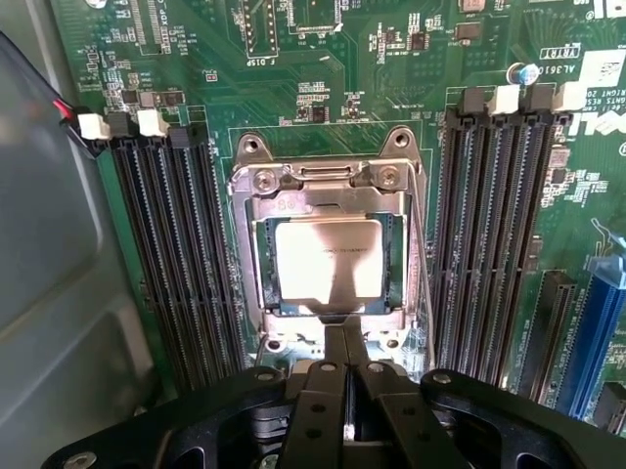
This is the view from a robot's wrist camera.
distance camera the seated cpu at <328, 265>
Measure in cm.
about 16 cm

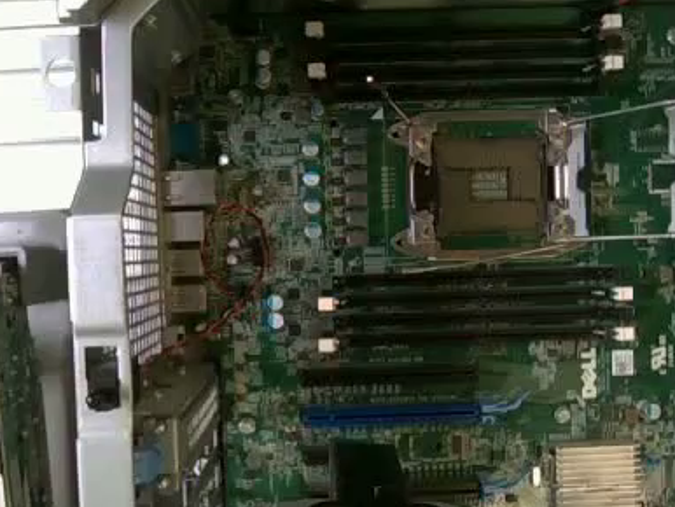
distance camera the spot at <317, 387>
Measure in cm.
about 36 cm

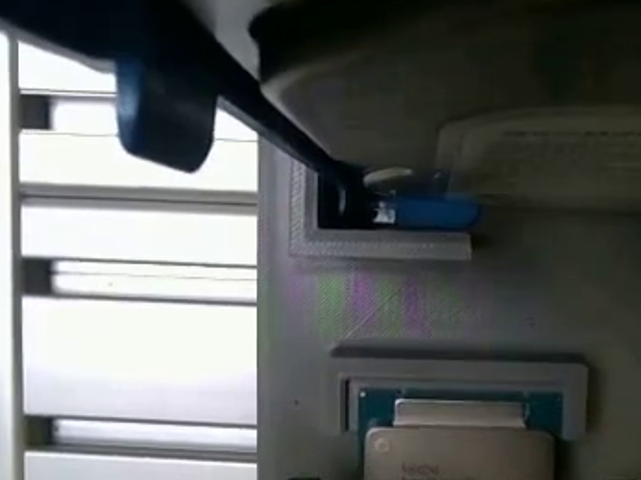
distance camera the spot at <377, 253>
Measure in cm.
about 13 cm

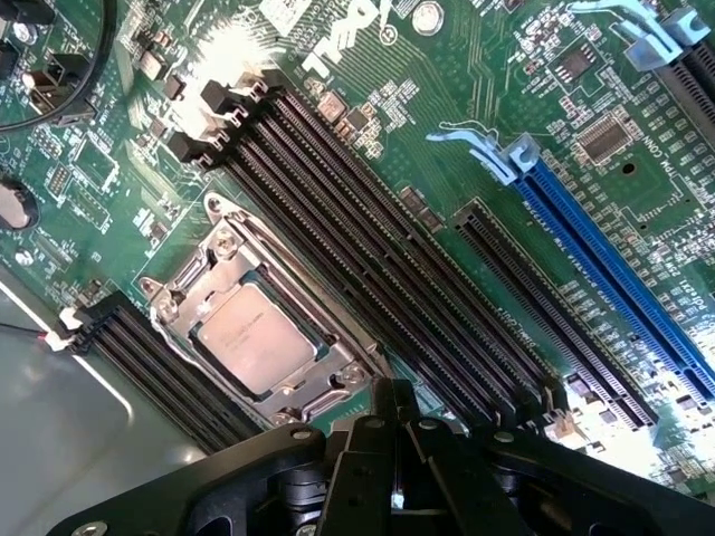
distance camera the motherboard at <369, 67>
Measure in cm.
about 13 cm

